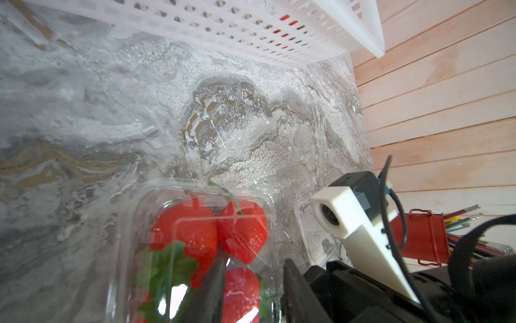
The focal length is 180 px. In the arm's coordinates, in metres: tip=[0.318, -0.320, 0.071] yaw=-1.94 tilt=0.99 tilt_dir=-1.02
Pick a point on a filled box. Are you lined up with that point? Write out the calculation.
Filled box: at (131, 223)
Where the gripper would land if lowered straight down: (223, 258)
Error right in the picture ≈ -0.048 m
Error up in the picture ≈ 0.021 m
Picture right, in the arm's axes = (cos(yaw), sin(yaw)) = (cos(-1.94), sin(-1.94)) = (-0.361, -0.933)
Picture up, in the arm's axes = (-sin(yaw), cos(yaw)) = (0.933, -0.361)
Move = error right · picture right + error up · picture up = -0.048 · (-0.361, -0.933) + 0.021 · (0.933, -0.361) = (0.037, 0.037) m
Goal = tip + move = (0.318, -0.320) + (0.037, 0.037) = (0.355, -0.283) m
Length of the move = √(0.037² + 0.037²) = 0.052 m
Lined up (within 0.02 m)? 0.052 ≥ 0.02, so no
